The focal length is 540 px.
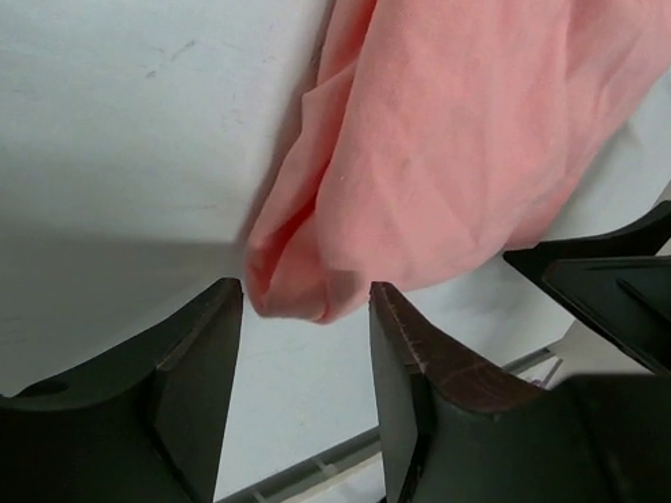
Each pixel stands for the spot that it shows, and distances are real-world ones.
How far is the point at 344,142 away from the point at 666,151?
529 mm

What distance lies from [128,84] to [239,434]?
16.7cm

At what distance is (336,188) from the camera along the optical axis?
14.3cm

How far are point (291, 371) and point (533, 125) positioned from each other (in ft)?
0.453

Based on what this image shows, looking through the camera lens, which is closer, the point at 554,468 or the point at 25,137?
the point at 554,468

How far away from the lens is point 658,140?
48.7 centimetres

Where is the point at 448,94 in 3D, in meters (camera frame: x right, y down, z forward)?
(0.031, -0.043, 0.146)

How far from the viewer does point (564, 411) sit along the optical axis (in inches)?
1.57

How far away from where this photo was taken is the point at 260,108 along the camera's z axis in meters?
0.136

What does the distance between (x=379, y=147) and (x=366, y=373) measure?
0.181 meters

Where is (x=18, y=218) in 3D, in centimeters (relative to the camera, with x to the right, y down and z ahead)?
(-6.5, -0.7, 10.7)

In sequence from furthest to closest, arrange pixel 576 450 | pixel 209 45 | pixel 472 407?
pixel 209 45 > pixel 472 407 > pixel 576 450

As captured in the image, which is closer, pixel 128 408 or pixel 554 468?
pixel 554 468

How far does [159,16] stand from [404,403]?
0.088m

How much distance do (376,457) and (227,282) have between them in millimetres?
287

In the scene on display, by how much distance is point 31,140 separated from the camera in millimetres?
100

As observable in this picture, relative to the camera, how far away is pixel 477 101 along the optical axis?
0.158 m

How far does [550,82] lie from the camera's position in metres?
0.186

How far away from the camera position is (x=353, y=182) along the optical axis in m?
0.142

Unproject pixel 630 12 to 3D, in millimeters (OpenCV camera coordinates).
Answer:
(101, -81, 180)

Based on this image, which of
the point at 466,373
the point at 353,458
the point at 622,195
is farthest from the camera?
the point at 622,195

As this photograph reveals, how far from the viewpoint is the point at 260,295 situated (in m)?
0.169

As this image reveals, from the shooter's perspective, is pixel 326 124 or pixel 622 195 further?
pixel 622 195
